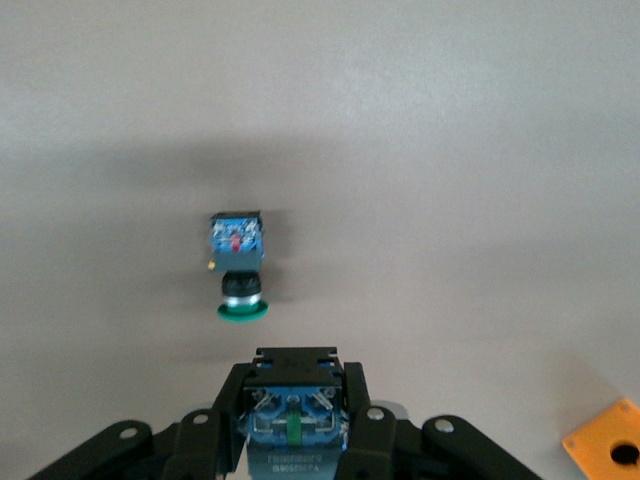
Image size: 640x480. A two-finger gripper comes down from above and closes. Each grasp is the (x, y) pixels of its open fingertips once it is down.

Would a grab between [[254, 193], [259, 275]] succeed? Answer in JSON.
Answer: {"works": true}

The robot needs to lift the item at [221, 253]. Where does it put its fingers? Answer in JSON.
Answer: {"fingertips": [[202, 236], [278, 237]]}

